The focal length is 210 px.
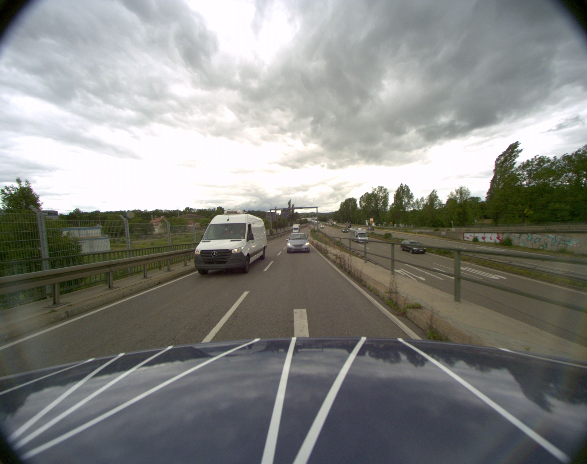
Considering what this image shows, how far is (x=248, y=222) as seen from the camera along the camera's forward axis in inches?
372

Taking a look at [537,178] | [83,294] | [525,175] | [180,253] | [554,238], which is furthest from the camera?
[525,175]

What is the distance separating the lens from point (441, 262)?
22695 millimetres

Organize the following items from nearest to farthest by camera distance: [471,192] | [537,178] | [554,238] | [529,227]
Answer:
[554,238]
[537,178]
[529,227]
[471,192]

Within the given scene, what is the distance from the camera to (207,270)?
24.7ft

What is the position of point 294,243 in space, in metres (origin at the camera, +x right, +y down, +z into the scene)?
(-0.02, 0.70, 15.58)

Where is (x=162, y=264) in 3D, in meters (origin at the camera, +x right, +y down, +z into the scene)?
(-5.09, 1.16, 7.93)

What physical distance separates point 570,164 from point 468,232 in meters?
16.8

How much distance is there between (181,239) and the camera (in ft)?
36.7

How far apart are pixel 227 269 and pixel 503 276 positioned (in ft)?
73.3

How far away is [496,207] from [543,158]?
1068 centimetres

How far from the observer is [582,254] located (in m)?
24.5

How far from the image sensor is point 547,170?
113ft

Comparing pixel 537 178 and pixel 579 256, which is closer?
pixel 579 256

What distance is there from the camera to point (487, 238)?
37.4m

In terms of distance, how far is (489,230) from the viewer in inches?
1448

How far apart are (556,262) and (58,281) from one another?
36842 mm

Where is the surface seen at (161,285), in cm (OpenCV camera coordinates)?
(-456, 174, 707)

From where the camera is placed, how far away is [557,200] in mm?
31299

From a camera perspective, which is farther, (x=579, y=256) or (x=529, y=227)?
(x=529, y=227)

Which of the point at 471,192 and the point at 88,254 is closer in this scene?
the point at 88,254

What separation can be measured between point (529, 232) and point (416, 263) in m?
22.9

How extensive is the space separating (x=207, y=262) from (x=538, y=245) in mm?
43651
